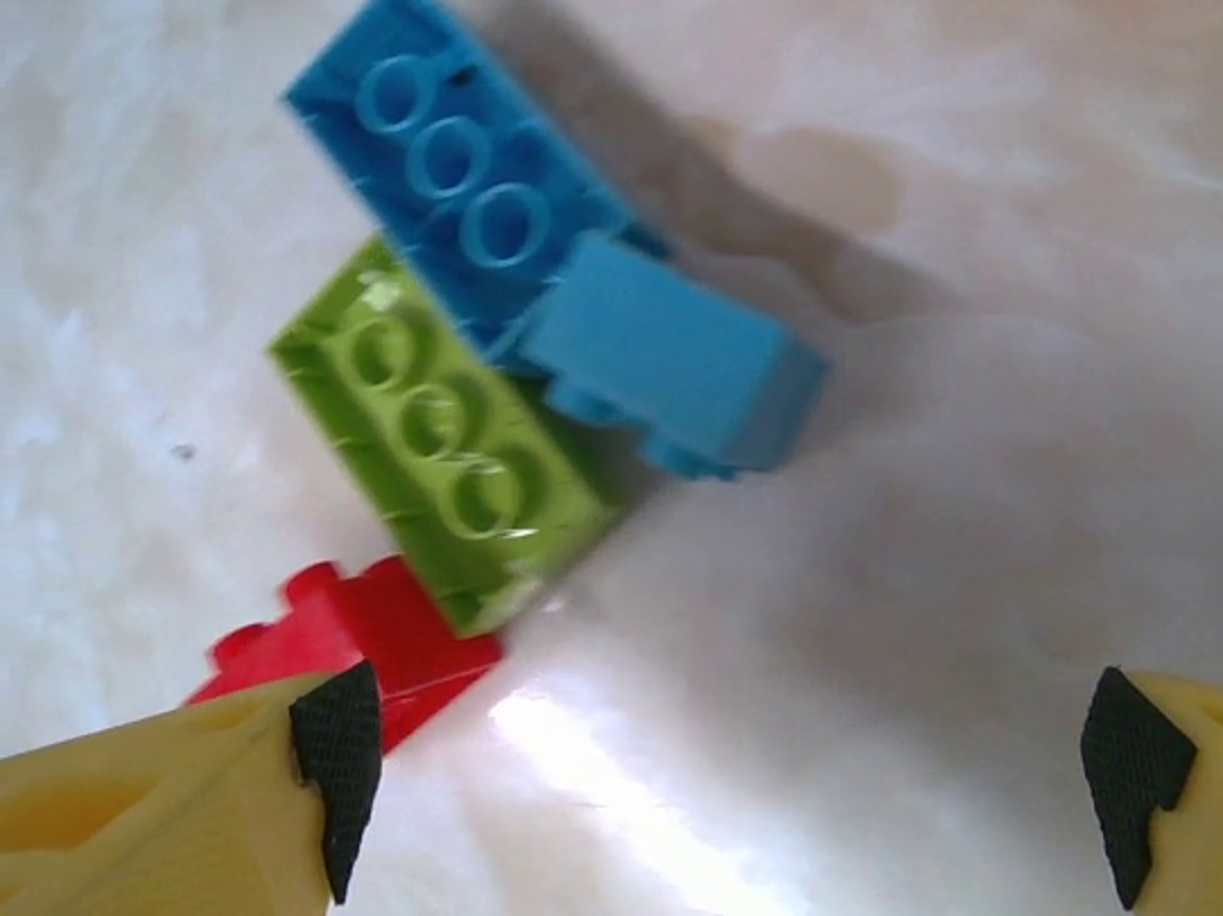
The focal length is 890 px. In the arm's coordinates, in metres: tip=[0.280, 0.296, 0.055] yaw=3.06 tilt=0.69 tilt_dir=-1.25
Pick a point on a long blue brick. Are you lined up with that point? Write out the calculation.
Long blue brick: at (466, 193)
Spot straight below the gripper: (817, 663)
Error right in the picture: about -0.048 m
Error up in the picture: about 0.072 m
Picture right, in the arm's axes = (cos(yaw), sin(yaw)) = (cos(3.06), sin(3.06)) = (-0.997, 0.082)
Picture up, in the arm's axes = (-sin(yaw), cos(yaw)) = (-0.082, -0.997)
Move = error right * picture right + error up * picture up = -0.048 * (-0.997, 0.082) + 0.072 * (-0.082, -0.997) = (0.042, -0.076) m
Target = tip + move = (0.280, 0.296) + (0.042, -0.076) = (0.322, 0.220) m
Length of the move = sqrt(0.042^2 + (-0.076)^2) = 0.087 m
Lined up (within 0.02 m)? 0.087 >= 0.02, so no
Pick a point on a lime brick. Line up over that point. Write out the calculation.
Lime brick: at (453, 430)
Spot straight below the gripper: (817, 663)
Error right in the picture: about -0.056 m
Error up in the picture: about 0.037 m
Picture right, in the arm's axes = (cos(yaw), sin(yaw)) = (cos(3.06), sin(3.06)) = (-0.997, 0.082)
Picture up, in the arm's axes = (-sin(yaw), cos(yaw)) = (-0.082, -0.997)
Move = error right * picture right + error up * picture up = -0.056 * (-0.997, 0.082) + 0.037 * (-0.082, -0.997) = (0.053, -0.041) m
Target = tip + move = (0.280, 0.296) + (0.053, -0.041) = (0.333, 0.255) m
Length of the move = sqrt(0.053^2 + (-0.041)^2) = 0.067 m
Lined up before the move (within 0.02 m)? 0.067 >= 0.02, so no
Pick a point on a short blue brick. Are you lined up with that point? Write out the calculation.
Short blue brick: at (679, 374)
Spot straight below the gripper: (817, 663)
Error right in the picture: about -0.010 m
Error up in the picture: about 0.039 m
Picture right, in the arm's axes = (cos(yaw), sin(yaw)) = (cos(3.06), sin(3.06)) = (-0.997, 0.082)
Picture up, in the arm's axes = (-sin(yaw), cos(yaw)) = (-0.082, -0.997)
Move = error right * picture right + error up * picture up = -0.010 * (-0.997, 0.082) + 0.039 * (-0.082, -0.997) = (0.007, -0.040) m
Target = tip + move = (0.280, 0.296) + (0.007, -0.040) = (0.287, 0.256) m
Length of the move = sqrt(0.007^2 + (-0.040)^2) = 0.041 m
Lined up (within 0.02 m)? 0.041 >= 0.02, so no
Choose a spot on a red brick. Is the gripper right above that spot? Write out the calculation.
Red brick: at (362, 634)
Spot straight below the gripper: (817, 663)
Error right in the picture: about -0.060 m
Error up in the picture: about 0.006 m
Picture right, in the arm's axes = (cos(yaw), sin(yaw)) = (cos(3.06), sin(3.06)) = (-0.997, 0.082)
Picture up, in the arm's axes = (-sin(yaw), cos(yaw)) = (-0.082, -0.997)
Move = error right * picture right + error up * picture up = -0.060 * (-0.997, 0.082) + 0.006 * (-0.082, -0.997) = (0.059, -0.011) m
Target = tip + move = (0.280, 0.296) + (0.059, -0.011) = (0.339, 0.285) m
Length of the move = sqrt(0.059^2 + (-0.011)^2) = 0.060 m
Lined up (within 0.02 m)? 0.060 >= 0.02, so no
